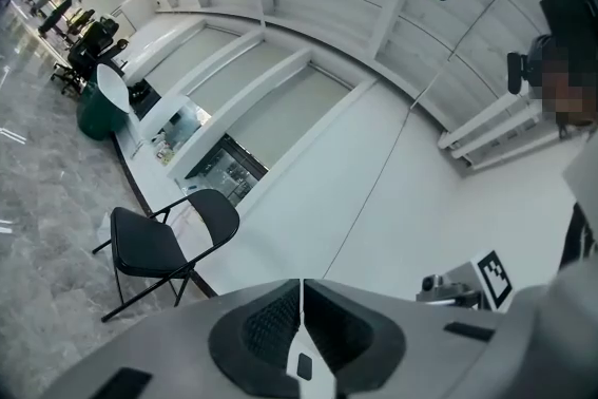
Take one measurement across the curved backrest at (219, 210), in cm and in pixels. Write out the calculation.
True span ≈ 18.2 cm
Opposite edges: (203, 220), (231, 204)
Apparent span = √((231 − 203)² + (220 − 204)²) = 32 px
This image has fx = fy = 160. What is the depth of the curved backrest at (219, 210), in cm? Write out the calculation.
Depth = focal length × true span ÷ apparent span = 160 × 18.2 ÷ 32 = 91.0 cm
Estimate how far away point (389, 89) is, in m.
1.465
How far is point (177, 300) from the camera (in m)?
0.682
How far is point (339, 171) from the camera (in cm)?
128.8
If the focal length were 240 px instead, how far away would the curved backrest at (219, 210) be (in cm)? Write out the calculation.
Depth = focal length × true span ÷ apparent span = 240 × 18.2 ÷ 32 = 136.5 cm
